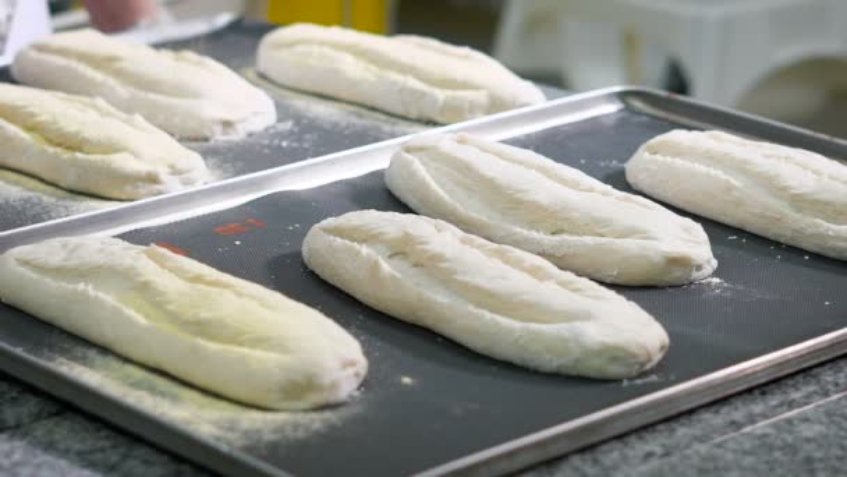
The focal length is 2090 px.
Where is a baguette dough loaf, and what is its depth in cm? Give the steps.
Pixel: (484, 294)
Endpoints: (308, 233), (662, 353)
Apparent size = √((662 − 308)² + (353 − 233)²) = 374 px
Physical size ≈ 25.0 cm
Distance from the camera = focal length × physical size ÷ apparent size = 2090 × 25.0 ÷ 374 = 139.7 cm
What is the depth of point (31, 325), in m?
1.397
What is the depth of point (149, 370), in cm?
133.6
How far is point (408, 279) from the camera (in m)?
1.425
